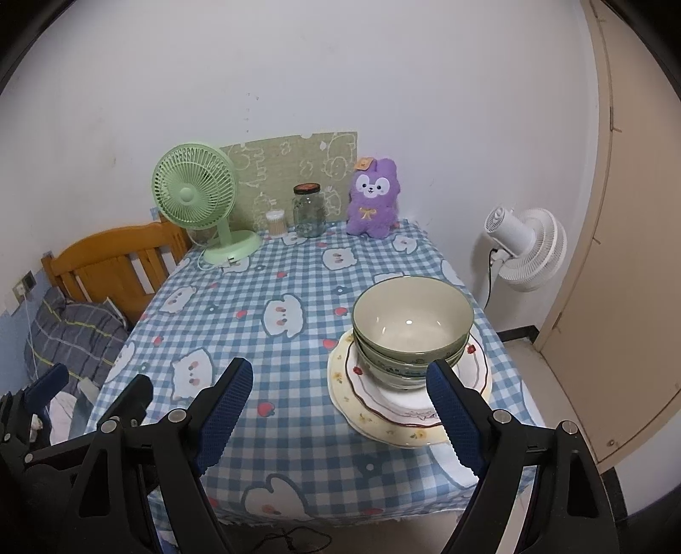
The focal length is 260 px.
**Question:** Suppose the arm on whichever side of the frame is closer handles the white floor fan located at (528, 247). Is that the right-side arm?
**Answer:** yes

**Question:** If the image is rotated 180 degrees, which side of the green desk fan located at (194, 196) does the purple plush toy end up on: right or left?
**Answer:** left

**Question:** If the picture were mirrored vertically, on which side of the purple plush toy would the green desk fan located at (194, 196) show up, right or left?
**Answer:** left

